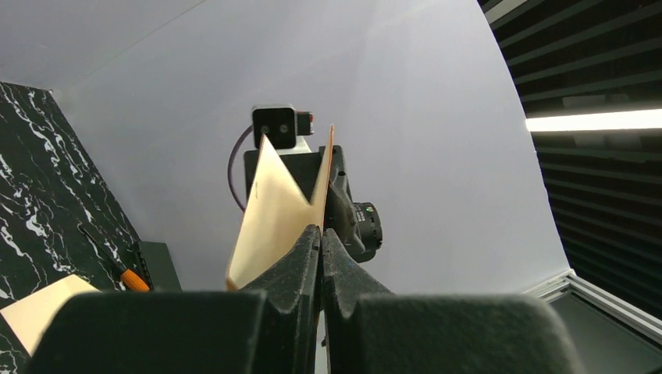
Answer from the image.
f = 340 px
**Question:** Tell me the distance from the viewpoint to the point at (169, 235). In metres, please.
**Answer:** 0.854 m

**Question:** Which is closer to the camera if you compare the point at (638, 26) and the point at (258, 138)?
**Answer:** The point at (258, 138)

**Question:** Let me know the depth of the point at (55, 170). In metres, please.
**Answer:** 0.666 m

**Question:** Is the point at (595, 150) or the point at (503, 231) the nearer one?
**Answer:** The point at (503, 231)

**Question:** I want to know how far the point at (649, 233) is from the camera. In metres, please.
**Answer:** 2.204 m

